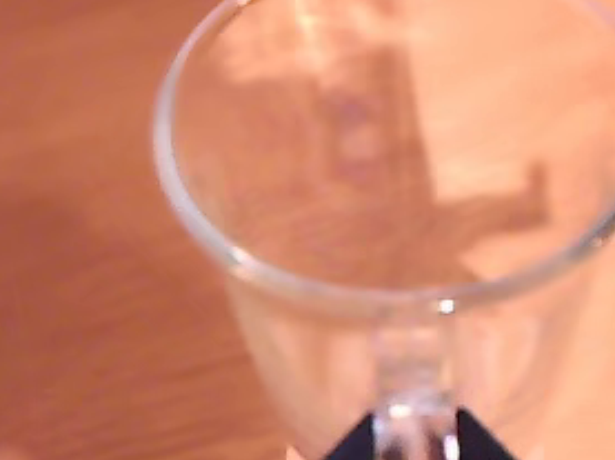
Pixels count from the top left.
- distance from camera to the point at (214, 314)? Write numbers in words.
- Two hundred fifty-nine millimetres
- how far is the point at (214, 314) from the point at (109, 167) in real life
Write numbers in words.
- Forty-six millimetres
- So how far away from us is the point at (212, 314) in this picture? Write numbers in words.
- Two hundred fifty-nine millimetres
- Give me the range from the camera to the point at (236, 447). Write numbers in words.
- Two hundred fifty-six millimetres
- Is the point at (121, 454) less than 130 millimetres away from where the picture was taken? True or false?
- False
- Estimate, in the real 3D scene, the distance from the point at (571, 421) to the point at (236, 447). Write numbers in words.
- Ninety millimetres
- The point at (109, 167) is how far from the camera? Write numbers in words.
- Two hundred sixty millimetres
